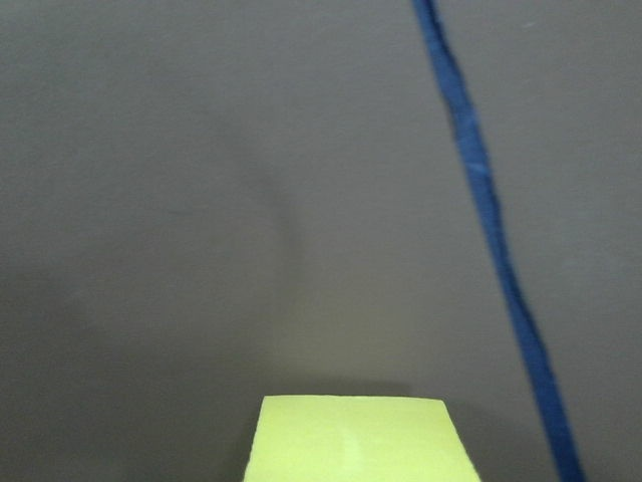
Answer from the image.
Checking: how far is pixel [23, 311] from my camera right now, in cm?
Pixel [23, 311] sits about 17.7 centimeters away.
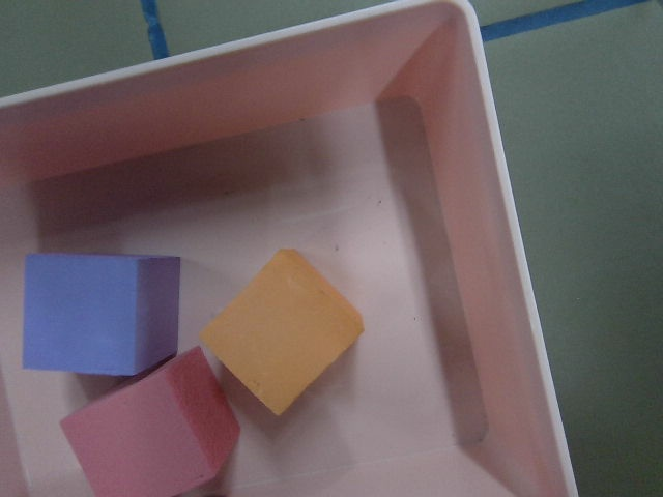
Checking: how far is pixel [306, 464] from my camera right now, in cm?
Pixel [306, 464] sits about 30.5 centimeters away.
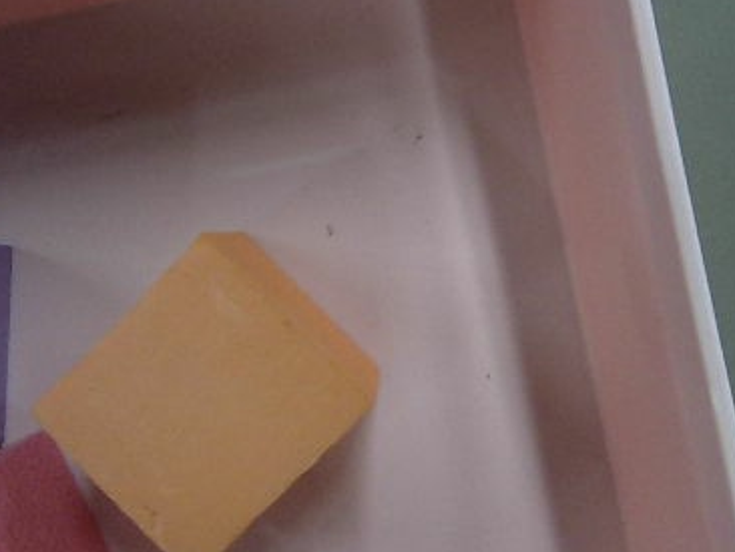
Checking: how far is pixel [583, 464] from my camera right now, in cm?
Pixel [583, 464] sits about 28.8 centimeters away.
